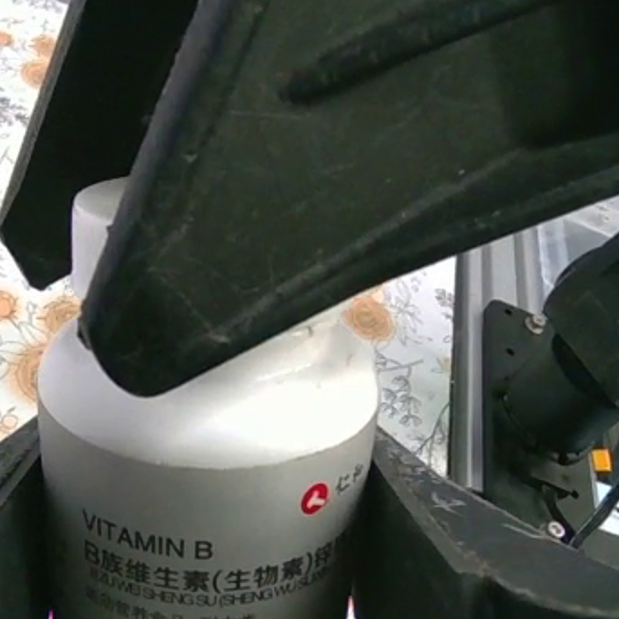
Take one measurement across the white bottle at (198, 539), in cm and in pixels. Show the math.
Actual size ~ 4.2 cm
Endpoints: (52, 546), (344, 533)
Apparent size = sqrt((344 - 52)**2 + (546 - 533)**2) = 292 px
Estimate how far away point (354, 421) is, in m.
0.104
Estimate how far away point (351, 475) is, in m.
0.106
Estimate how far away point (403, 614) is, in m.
0.100
